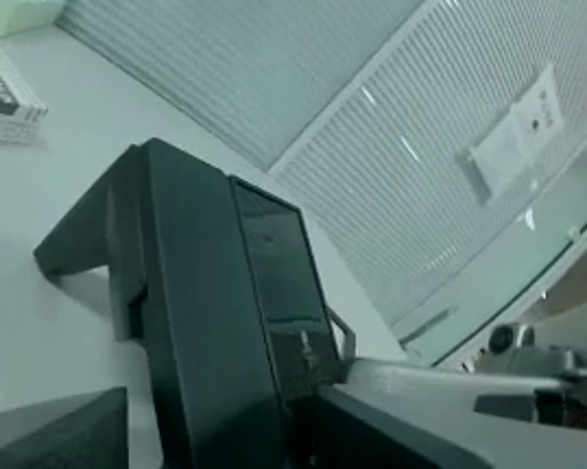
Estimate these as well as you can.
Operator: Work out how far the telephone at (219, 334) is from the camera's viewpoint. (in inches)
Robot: 3.6 inches
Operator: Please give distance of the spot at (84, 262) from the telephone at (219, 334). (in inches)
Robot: 3.2 inches
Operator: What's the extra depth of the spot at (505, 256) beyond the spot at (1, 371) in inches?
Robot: 60.9 inches
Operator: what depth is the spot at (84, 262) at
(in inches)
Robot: 5.0 inches
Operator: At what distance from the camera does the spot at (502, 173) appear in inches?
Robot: 49.0 inches
